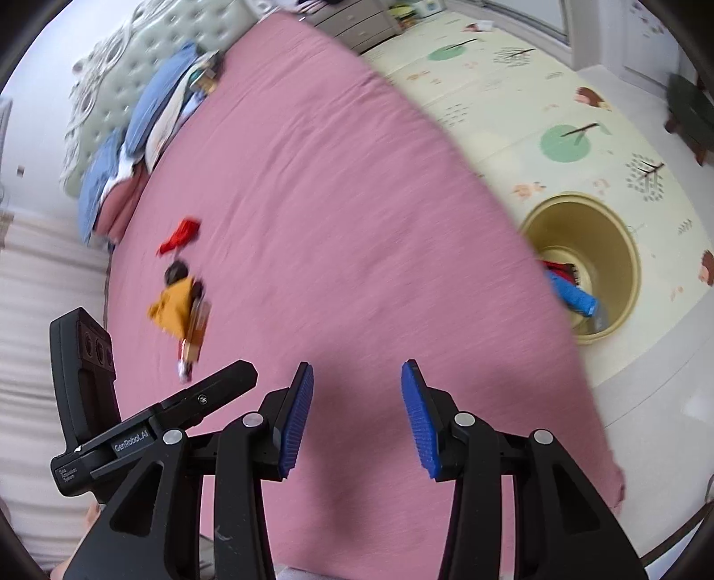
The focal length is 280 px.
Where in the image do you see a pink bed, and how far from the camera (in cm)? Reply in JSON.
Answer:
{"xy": [335, 201], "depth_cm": 33.3}

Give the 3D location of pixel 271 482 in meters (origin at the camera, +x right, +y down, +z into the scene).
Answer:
(-0.121, 0.262, 0.316)

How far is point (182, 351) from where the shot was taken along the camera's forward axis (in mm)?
456

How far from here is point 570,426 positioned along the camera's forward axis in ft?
0.535

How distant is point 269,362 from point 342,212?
8.45 inches

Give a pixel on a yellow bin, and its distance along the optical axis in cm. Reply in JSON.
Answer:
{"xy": [585, 263], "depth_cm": 53.1}

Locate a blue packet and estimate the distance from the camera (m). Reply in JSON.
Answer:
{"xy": [574, 297], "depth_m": 0.488}

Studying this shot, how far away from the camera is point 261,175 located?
431 mm

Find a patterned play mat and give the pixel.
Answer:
(558, 112)

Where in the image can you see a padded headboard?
(116, 67)

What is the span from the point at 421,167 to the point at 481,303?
0.169 m

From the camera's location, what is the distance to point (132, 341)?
0.757 m

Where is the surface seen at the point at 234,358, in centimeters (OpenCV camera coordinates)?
(-18.8, 9.1, 38.7)

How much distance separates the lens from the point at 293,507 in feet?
0.947

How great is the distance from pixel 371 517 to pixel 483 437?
0.854 feet

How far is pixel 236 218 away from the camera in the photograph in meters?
0.447

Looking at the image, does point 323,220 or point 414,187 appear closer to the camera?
point 414,187

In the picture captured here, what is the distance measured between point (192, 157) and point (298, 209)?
66.1cm

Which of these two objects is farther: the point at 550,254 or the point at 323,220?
the point at 550,254

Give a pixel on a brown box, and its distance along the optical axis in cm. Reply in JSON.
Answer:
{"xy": [197, 335], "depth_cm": 44.7}

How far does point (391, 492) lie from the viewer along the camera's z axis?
0.755 ft

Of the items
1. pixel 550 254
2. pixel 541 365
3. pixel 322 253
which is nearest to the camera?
pixel 541 365

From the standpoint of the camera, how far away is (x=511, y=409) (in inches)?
7.63
